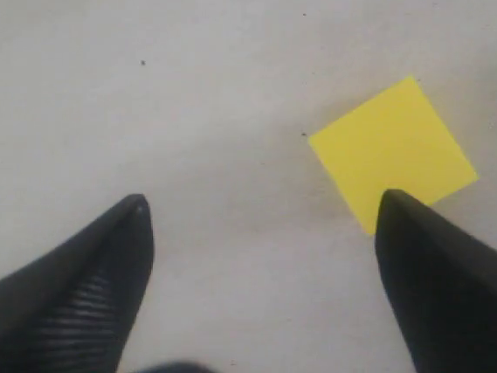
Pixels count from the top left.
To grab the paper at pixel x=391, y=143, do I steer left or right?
right

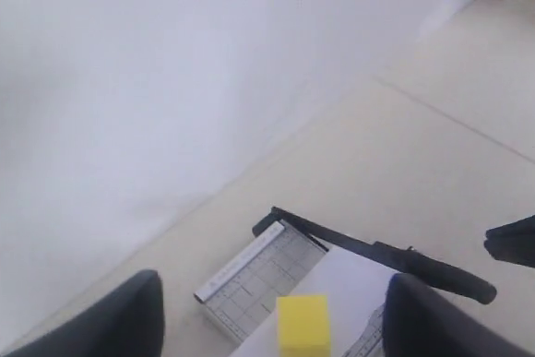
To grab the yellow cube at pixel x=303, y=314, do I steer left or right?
right

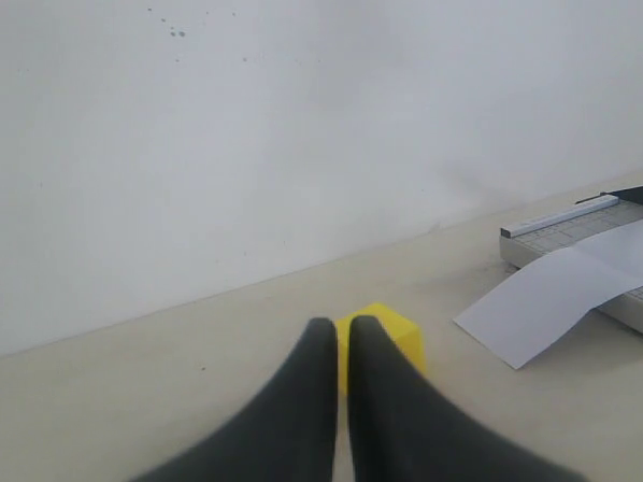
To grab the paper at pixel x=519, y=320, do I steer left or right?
right

